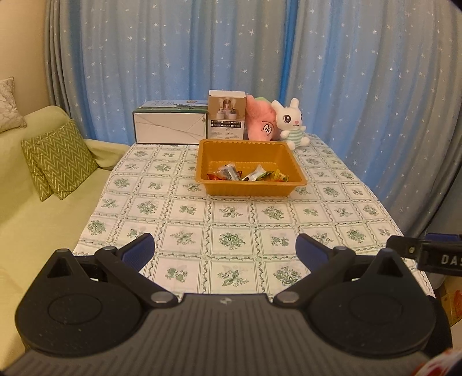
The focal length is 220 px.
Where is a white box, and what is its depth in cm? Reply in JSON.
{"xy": [159, 122], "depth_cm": 72.6}
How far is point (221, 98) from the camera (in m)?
0.710
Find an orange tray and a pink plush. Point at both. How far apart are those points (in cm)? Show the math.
Orange tray: pixel (215, 153), depth ≈ 66.4 cm
Pink plush: pixel (260, 115), depth ≈ 76.7 cm
Offset across the image ≈ 22.5 cm
Depth offset = 76.7 - 66.4 = 10.3 cm
Distance = √(offset across the image² + depth offset²) = √(22.5² + 10.3²) = 24.7 cm
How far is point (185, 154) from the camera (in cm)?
72.0
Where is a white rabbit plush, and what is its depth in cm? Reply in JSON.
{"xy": [288, 116], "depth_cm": 73.4}
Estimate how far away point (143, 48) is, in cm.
91.6
